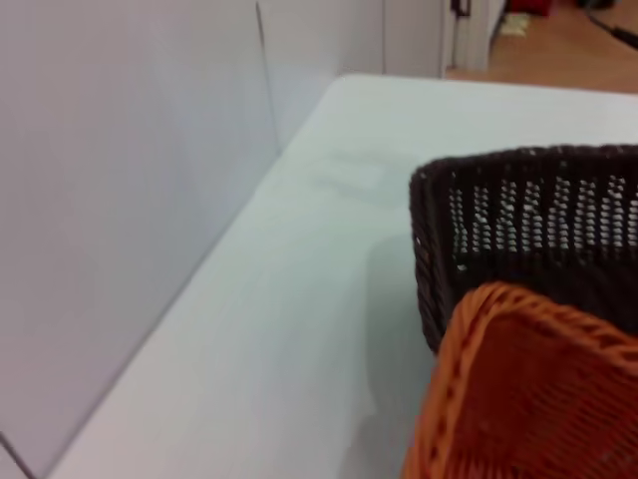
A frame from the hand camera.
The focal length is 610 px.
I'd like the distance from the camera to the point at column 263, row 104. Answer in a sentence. The point at column 263, row 104 sits 626 millimetres from the camera.
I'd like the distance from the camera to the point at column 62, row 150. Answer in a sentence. The point at column 62, row 150 sits 365 millimetres from the camera.
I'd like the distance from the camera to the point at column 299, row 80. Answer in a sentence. The point at column 299, row 80 sits 708 millimetres from the camera.
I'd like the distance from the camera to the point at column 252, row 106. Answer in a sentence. The point at column 252, row 106 sits 603 millimetres from the camera.
